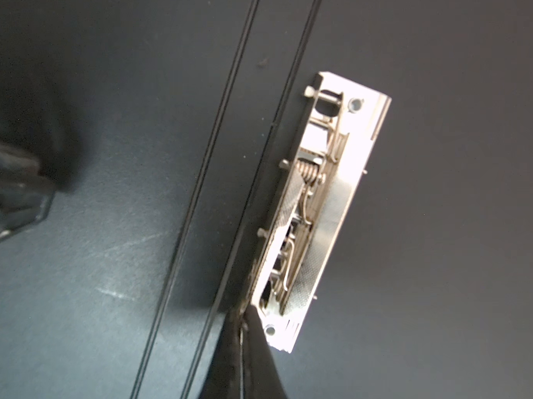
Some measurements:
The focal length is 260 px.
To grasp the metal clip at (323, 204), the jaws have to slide right.
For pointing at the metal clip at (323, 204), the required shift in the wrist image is up.
